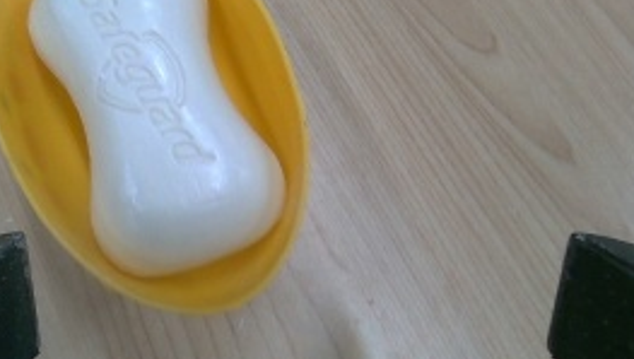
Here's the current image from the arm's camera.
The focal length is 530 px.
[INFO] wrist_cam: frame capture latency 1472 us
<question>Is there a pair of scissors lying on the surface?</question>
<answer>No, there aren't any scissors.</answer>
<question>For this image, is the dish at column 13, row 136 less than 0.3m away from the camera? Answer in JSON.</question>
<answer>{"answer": true}</answer>
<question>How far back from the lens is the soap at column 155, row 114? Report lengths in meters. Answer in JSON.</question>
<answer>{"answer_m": 0.127}</answer>
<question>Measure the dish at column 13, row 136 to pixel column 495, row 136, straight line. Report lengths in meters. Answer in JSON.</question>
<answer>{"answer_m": 0.162}</answer>
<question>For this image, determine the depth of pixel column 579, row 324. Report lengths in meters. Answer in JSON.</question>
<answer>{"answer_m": 0.088}</answer>
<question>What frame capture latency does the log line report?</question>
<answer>The log line reports a frame capture latency of 1472 us.</answer>
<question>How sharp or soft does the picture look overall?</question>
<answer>The picture looks somewhat soft and low in resolution.</answer>
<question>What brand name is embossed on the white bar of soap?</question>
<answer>Safeguard</answer>
